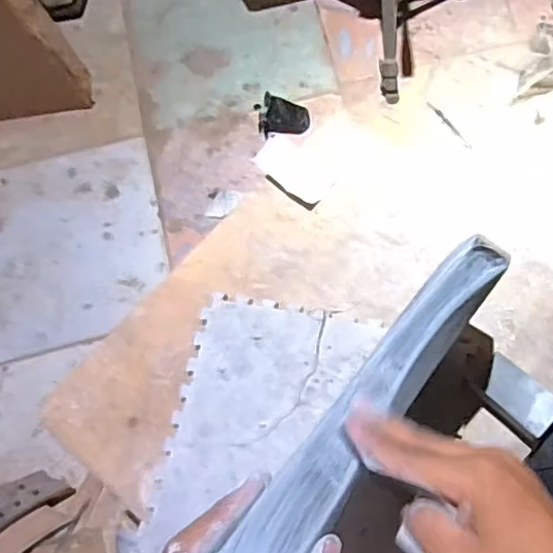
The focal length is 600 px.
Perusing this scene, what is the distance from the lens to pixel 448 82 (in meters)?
1.24

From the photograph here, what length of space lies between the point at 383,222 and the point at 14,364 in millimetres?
803

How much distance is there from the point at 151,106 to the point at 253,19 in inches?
11.72

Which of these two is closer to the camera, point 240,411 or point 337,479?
point 337,479

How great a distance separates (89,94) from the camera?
1.32 m

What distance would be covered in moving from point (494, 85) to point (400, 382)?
1.02 metres

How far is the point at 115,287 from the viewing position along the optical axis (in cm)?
121.3

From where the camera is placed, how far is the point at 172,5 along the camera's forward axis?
141.9cm

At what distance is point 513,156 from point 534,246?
0.19 metres

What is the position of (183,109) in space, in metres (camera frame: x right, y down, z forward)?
(-0.165, -0.325, 1.329)

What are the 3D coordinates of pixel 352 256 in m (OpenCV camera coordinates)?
(0.093, -0.021, 0.700)

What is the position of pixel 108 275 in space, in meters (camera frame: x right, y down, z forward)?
(-0.292, 0.008, 1.218)

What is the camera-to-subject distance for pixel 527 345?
2.008 feet

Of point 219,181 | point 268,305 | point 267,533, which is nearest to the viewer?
point 267,533

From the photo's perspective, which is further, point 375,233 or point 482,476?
point 375,233

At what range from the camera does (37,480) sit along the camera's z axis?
1066 mm

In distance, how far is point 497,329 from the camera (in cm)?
62.8

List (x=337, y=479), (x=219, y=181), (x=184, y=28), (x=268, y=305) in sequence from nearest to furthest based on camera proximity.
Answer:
(x=337, y=479) < (x=268, y=305) < (x=219, y=181) < (x=184, y=28)

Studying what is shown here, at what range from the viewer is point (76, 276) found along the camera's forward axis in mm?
1225

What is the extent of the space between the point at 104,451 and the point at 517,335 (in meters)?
0.47

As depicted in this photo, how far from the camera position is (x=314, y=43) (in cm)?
134.8

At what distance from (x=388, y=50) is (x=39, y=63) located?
2.055 ft

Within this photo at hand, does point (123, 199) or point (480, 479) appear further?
point (123, 199)
